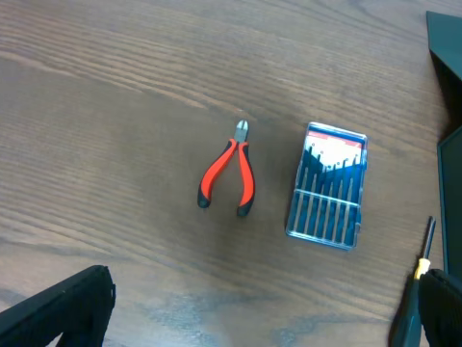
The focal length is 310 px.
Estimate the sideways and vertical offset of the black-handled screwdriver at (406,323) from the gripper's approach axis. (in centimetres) The gripper should go 13.0 cm right and 17.9 cm down.
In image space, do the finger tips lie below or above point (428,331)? The finger tips appear above point (428,331) in the image.
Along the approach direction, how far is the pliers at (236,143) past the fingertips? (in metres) 0.251 m from the fingertips.
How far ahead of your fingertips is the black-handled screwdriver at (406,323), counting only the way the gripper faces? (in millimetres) I'd say 127 mm.
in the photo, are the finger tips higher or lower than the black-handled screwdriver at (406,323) In the photo, the finger tips appear higher than the black-handled screwdriver at (406,323).
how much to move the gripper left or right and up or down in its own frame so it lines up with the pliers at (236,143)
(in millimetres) To center the pliers at (236,143) on the tool axis, the gripper moves 33 mm left and 48 mm down.
